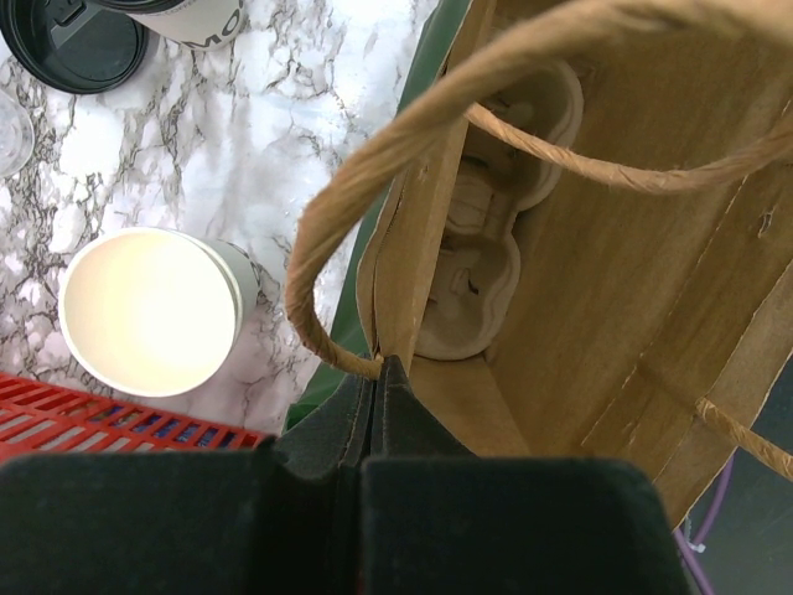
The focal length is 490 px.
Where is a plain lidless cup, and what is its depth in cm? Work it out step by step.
Pixel: (155, 303)
Endpoints: (59, 292), (240, 331)
Apparent size = sqrt((240 - 59)^2 + (331 - 292)^2) = 185 px
Actual size: about 9.2 cm
Depth = focal length * actual size / apparent size = 490 * 9.2 / 185 = 24.4 cm
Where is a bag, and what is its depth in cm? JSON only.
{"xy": [617, 316], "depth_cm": 21.5}
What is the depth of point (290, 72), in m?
0.346
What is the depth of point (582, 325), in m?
0.241
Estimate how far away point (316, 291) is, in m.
0.375
